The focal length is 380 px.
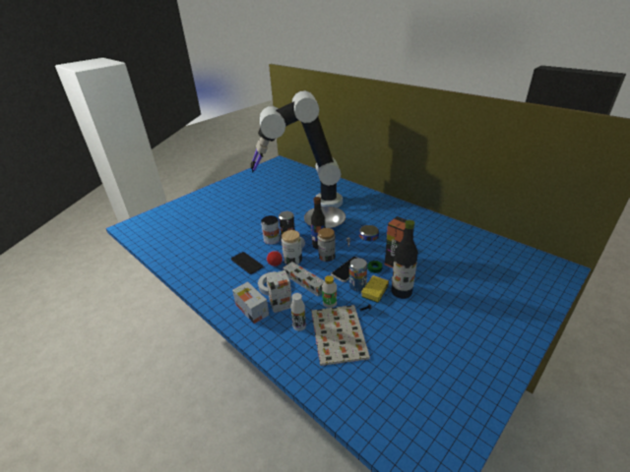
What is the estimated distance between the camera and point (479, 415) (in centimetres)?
98.3

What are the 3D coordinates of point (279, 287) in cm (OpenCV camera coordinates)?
(-12.0, 17.3, 125.9)

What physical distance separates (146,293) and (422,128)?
2106 millimetres

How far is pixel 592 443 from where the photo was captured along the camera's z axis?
5.527 feet

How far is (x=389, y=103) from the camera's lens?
1.728 meters

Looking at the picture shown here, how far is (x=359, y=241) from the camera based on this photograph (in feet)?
5.393

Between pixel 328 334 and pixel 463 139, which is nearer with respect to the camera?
pixel 328 334

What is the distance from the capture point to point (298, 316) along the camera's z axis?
120.3 centimetres

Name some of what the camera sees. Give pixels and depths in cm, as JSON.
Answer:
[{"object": "can", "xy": [369, 233], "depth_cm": 162.9}, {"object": "sponge", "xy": [375, 289], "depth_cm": 134.6}, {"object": "box", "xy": [304, 278], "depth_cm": 139.9}, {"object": "bottle", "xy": [405, 264], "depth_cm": 125.5}]

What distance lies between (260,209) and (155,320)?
113.0 centimetres

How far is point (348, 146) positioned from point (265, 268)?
87.8 centimetres

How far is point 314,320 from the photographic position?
126.7cm

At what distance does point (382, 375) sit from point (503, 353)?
14.94 inches

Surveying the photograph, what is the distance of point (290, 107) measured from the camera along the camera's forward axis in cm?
159.7

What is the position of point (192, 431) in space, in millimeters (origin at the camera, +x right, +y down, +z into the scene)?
(-589, 939, 1809)

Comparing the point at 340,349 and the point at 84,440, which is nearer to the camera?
the point at 340,349

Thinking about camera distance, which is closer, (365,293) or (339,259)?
(365,293)

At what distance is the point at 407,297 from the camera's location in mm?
1343
